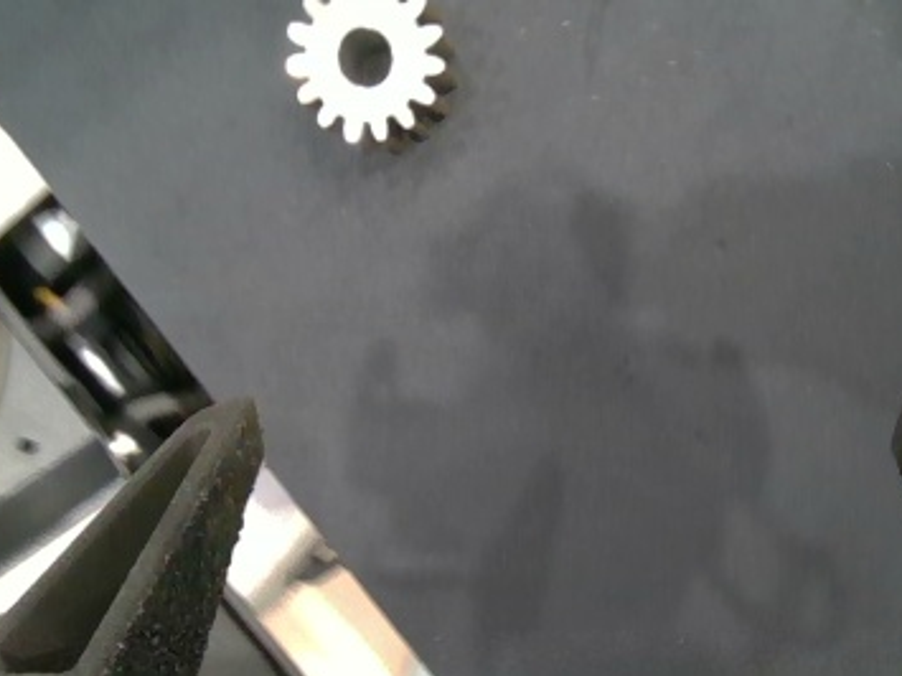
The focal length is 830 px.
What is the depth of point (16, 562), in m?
0.330
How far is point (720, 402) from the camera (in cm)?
25.8
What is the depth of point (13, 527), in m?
0.333
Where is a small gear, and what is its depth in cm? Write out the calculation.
Pixel: (369, 62)
Opposite edges: (288, 72), (445, 72)
Size in pixels = 445 - 288 = 157 px
True size ≈ 4.2 cm
Distance = focal length × true size / size in pixels = 830 × 4.2 / 157 = 22.2 cm
